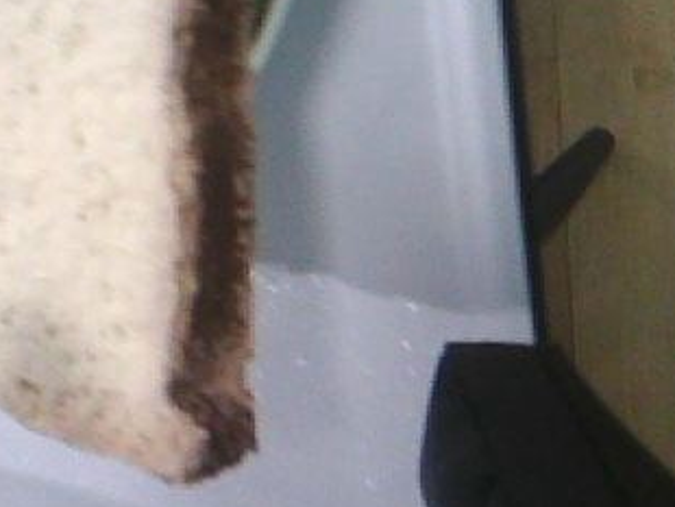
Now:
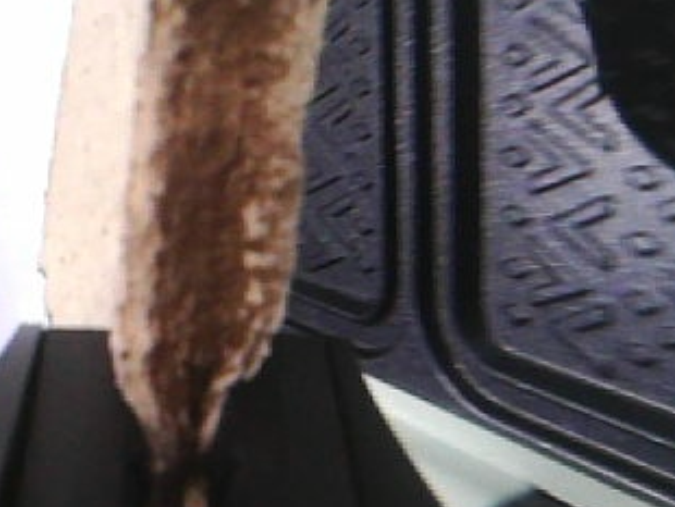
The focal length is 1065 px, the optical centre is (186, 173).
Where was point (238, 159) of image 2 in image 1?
moved
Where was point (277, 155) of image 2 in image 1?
moved
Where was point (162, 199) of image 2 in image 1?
moved
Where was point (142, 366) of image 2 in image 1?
moved
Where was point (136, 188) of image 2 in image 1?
moved
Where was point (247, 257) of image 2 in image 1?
moved
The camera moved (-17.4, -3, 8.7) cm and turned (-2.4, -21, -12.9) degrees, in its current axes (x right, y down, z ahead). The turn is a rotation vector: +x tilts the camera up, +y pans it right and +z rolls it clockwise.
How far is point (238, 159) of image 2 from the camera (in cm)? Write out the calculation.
Same point in image 1: it moved, so can't triangulate
Estimated depth ≈ 9.7 cm
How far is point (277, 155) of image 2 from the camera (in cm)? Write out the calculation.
Same point in image 1: it moved, so can't triangulate
Estimated depth ≈ 9.8 cm
